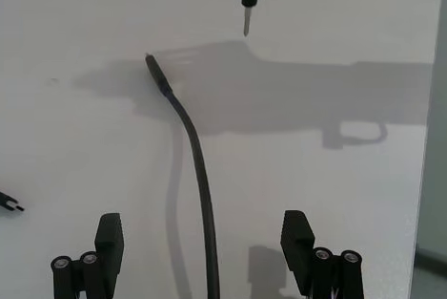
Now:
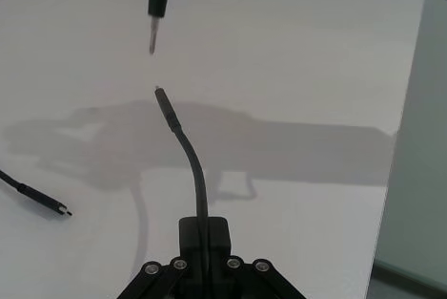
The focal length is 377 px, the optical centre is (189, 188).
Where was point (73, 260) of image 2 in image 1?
[24, 269]
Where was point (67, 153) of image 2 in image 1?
[22, 133]
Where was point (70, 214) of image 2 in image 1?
[21, 209]
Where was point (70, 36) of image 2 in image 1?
out of view
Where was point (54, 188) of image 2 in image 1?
[4, 177]
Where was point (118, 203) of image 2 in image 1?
[83, 193]
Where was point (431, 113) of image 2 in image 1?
[440, 76]
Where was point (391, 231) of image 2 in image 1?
hidden
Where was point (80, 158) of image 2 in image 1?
[38, 138]
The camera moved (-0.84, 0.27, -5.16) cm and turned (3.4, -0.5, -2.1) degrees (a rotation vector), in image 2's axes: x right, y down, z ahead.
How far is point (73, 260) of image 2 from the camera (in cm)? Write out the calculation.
Same point in image 1: (24, 269)
Lens distortion: small
Without the rotation = (24, 269) rotated by (-3.4, 0.5, 2.1) degrees = (22, 286)
Shift in x = 22 - 73 = -51 px
Pixels from centre = 22 - 189 = -167 px
Depth = (focal length * move right - pixels from centre * move ahead) / shift = (377 * (-0.84) - (-167) * (-5.16)) / (-51) = (-316.68 - 861.72) / (-51) = -1178.4 / (-51) = 23.1 cm
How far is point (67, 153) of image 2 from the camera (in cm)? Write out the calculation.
Same point in image 1: (22, 133)
Lens distortion: small
Without the rotation = (22, 133) rotated by (-3.4, 0.5, 2.1) degrees = (29, 150)
Shift in x = 29 - 67 = -38 px
Pixels from centre = 29 - 189 = -160 px
Depth = (focal length * move right - pixels from centre * move ahead) / shift = (377 * (-0.84) - (-160) * (-5.16)) / (-38) = (-316.68 - 825.6) / (-38) = -1142.28 / (-38) = 30.1 cm
